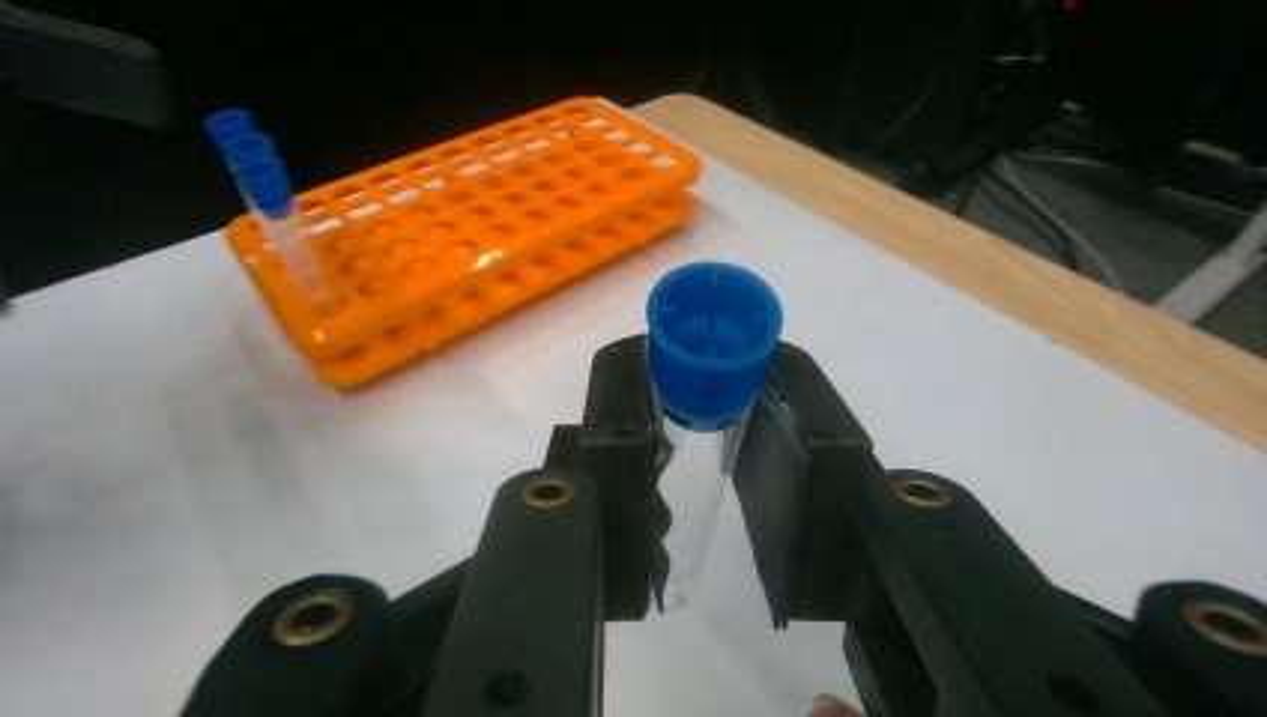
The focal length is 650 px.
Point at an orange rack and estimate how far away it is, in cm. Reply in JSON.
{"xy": [464, 228], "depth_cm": 33.7}
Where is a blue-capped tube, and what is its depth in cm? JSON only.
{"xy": [715, 312], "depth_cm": 7.3}
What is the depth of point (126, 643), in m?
0.237
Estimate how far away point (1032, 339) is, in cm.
33.6
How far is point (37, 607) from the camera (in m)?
0.248
